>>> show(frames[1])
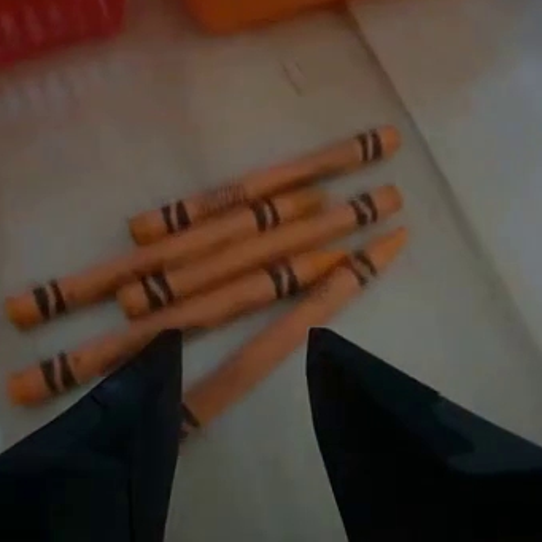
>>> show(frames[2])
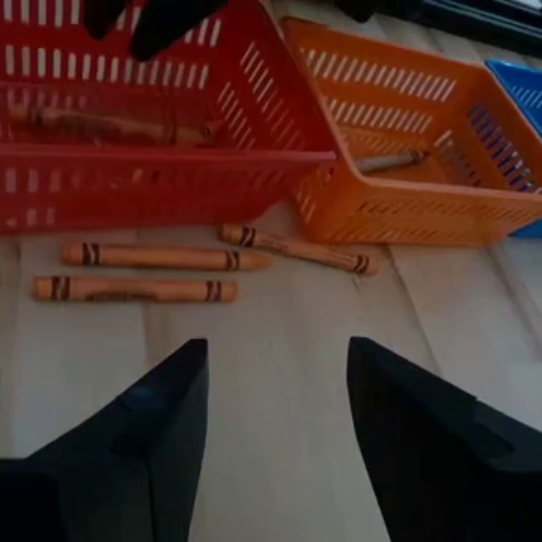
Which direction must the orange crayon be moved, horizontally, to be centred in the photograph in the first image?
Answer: Left
